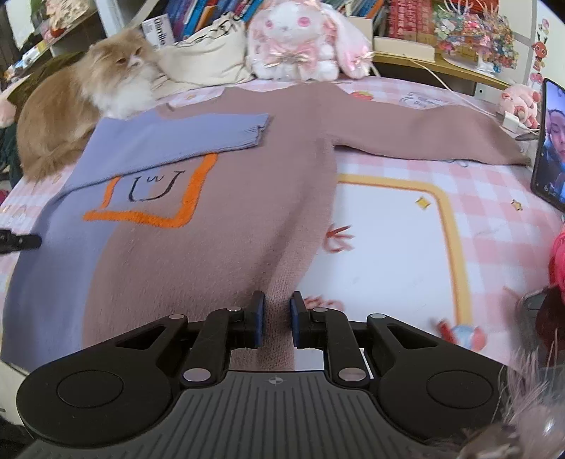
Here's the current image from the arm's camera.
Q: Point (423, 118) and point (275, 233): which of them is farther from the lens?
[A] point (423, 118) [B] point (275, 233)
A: A
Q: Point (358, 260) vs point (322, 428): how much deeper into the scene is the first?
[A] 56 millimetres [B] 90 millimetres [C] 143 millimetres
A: C
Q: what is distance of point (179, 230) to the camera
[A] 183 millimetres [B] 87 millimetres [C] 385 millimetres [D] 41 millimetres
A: A
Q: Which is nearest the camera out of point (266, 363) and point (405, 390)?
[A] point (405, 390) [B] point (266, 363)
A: A
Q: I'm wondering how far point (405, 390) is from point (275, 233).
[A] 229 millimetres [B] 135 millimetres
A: B
